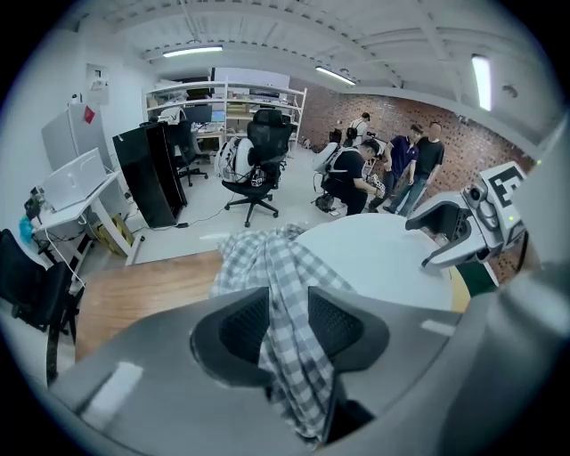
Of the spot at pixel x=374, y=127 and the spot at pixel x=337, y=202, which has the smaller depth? spot at pixel x=337, y=202
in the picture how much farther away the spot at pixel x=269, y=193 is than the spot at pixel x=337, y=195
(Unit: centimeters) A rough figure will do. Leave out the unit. 35
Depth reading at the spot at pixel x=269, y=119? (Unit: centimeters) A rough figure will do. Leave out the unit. 119
